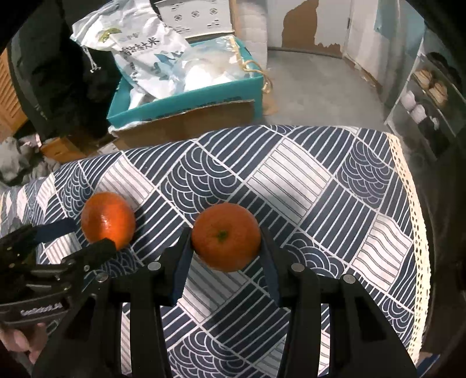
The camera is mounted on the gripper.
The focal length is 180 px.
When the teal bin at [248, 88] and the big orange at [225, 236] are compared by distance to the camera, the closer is the big orange.
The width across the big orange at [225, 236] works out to 4cm.
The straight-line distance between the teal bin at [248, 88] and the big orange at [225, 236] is 32cm.
